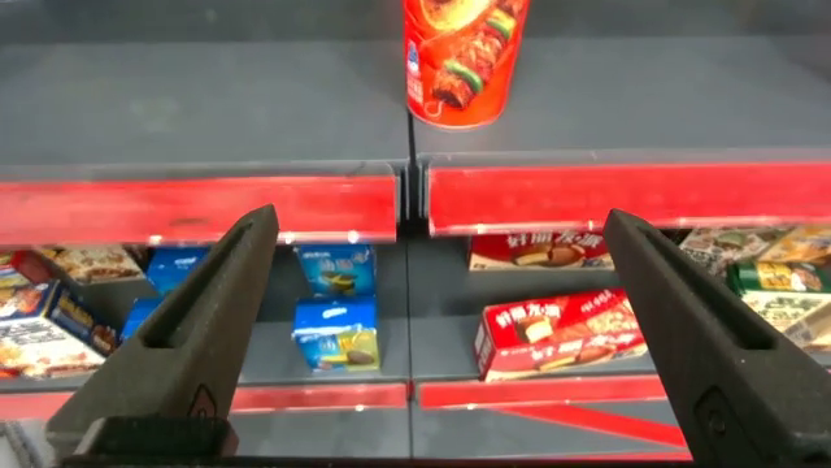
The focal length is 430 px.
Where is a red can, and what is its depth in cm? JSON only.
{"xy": [462, 33], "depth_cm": 22.1}
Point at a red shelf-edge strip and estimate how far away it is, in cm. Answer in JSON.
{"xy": [333, 207], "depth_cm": 25.7}
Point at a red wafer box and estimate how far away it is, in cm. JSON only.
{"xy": [540, 336], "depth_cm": 50.2}
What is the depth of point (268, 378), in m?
0.58
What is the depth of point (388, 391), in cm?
58.2
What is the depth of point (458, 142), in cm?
26.0
